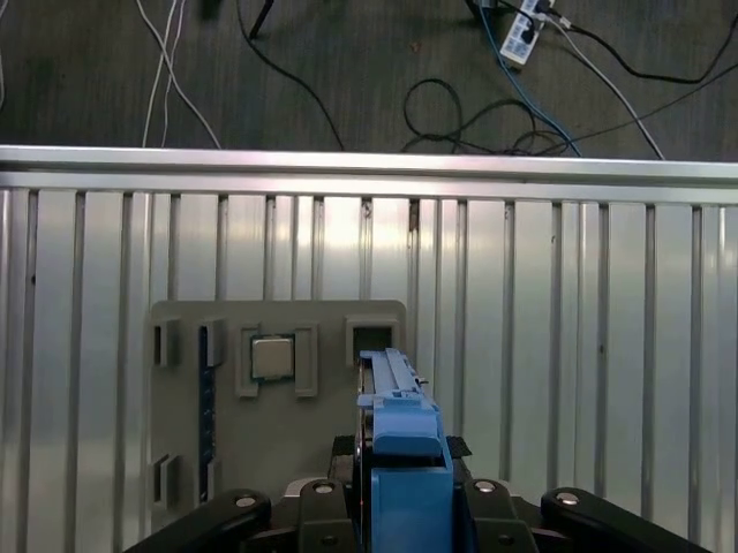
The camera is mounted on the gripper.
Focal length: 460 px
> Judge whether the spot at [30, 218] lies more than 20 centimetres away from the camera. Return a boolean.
true
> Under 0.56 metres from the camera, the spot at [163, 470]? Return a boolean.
true
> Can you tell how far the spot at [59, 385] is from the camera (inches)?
14.9 inches
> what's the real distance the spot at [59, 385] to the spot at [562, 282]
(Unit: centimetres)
43.0 centimetres
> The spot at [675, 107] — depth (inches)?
49.4 inches
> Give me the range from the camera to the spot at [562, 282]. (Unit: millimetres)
383 millimetres
